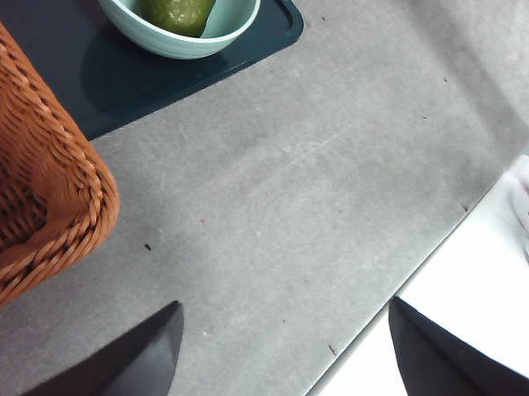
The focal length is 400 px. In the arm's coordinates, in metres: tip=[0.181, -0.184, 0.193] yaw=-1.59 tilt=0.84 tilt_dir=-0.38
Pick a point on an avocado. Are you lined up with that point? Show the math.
Avocado: at (179, 13)
Going straight down, the gripper lands at: (193, 356)
Error right in the image ≈ -0.041 m
Error up in the image ≈ 0.233 m
Image right, in the arm's axes = (cos(yaw), sin(yaw)) = (cos(-1.59), sin(-1.59)) = (-0.019, -1.000)
Image up, in the arm's axes = (-sin(yaw), cos(yaw)) = (1.000, -0.019)
Move = error right * image right + error up * image up = -0.041 * (-0.019, -1.000) + 0.233 * (1.000, -0.019) = (0.234, 0.037) m
New position = tip + move = (0.181, -0.184) + (0.234, 0.037) = (0.415, -0.147) m
Distance to move = sqrt(0.234^2 + 0.037^2) = 0.237 m
Lined up (within 0.02 m)? 0.237 >= 0.02, so no
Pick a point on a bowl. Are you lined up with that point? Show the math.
Bowl: at (188, 45)
Going straight down, the gripper lands at: (193, 356)
Error right in the image ≈ -0.032 m
Error up in the image ≈ 0.202 m
Image right, in the arm's axes = (cos(yaw), sin(yaw)) = (cos(-1.59), sin(-1.59)) = (-0.019, -1.000)
Image up, in the arm's axes = (-sin(yaw), cos(yaw)) = (1.000, -0.019)
Move = error right * image right + error up * image up = -0.032 * (-0.019, -1.000) + 0.202 * (1.000, -0.019) = (0.203, 0.028) m
New position = tip + move = (0.181, -0.184) + (0.203, 0.028) = (0.384, -0.156) m
Distance to move = sqrt(0.203^2 + 0.028^2) = 0.205 m
Lined up (within 0.02 m)? 0.205 >= 0.02, so no
